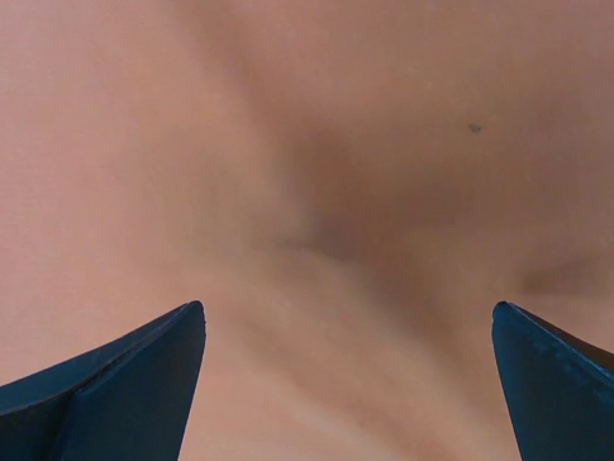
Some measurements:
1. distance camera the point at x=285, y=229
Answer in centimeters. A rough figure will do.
~17 centimeters.
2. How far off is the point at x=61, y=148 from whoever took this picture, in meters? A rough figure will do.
~0.17 meters.
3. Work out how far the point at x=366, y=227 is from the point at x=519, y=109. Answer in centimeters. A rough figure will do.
~6 centimeters.
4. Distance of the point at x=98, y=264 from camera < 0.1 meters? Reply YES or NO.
NO.
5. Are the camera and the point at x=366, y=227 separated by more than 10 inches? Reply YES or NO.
NO.
